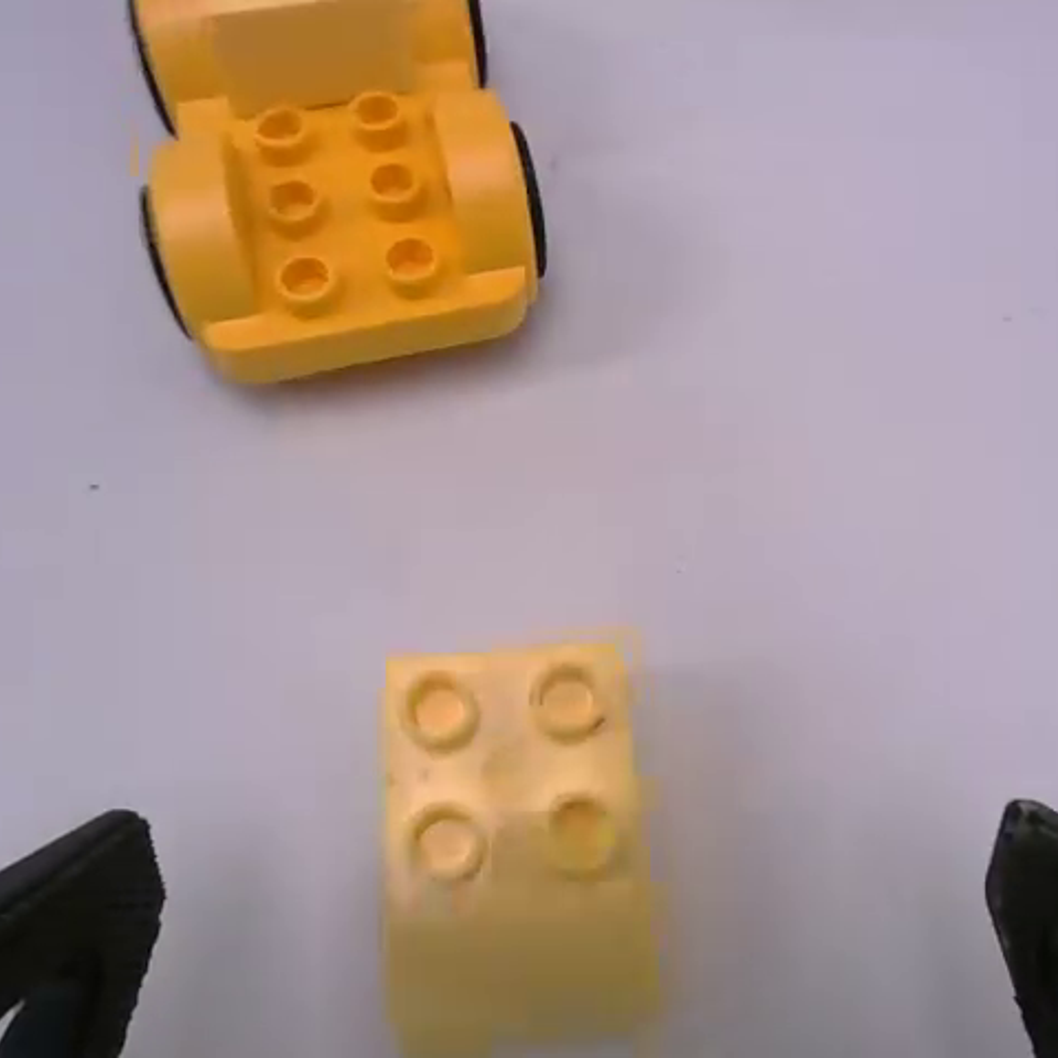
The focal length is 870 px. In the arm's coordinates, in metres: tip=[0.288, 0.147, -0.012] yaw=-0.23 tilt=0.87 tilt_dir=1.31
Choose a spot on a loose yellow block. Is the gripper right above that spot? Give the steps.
Loose yellow block: at (519, 882)
Going straight down, the gripper lands at: (568, 860)
Error right in the picture ~ -0.006 m
Error up in the picture ~ -0.002 m
Picture right, in the arm's axes = (cos(yaw), sin(yaw)) = (cos(-0.23), sin(-0.23)) = (0.974, -0.228)
Picture up, in the arm's axes = (-sin(yaw), cos(yaw)) = (0.228, 0.974)
Move = error right * picture right + error up * picture up = -0.006 * (0.974, -0.228) + (-0.002) * (0.228, 0.974) = (-0.006, -0.001) m
New position = tip + move = (0.288, 0.147) + (-0.006, -0.001) = (0.282, 0.146) m
Distance to move = sqrt((-0.006)**2 + (-0.001)**2) = 0.006 m
Lined up (within 0.02 m)? 0.006 < 0.02, so yes
